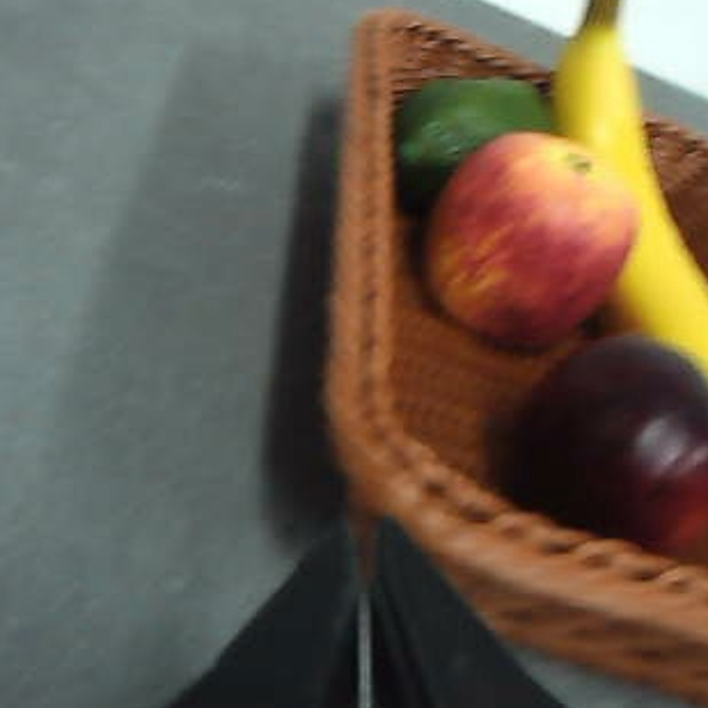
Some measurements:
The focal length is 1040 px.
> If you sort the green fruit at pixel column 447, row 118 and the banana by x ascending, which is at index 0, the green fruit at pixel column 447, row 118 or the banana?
The green fruit.
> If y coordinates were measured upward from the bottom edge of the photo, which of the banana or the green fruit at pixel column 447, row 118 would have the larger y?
The green fruit.
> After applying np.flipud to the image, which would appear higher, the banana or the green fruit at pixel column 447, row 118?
The banana.
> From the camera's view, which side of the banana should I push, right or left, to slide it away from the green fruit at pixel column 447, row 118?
Left.
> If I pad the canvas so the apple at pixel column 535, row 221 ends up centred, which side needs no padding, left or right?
Left.
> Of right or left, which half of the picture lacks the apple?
Left.
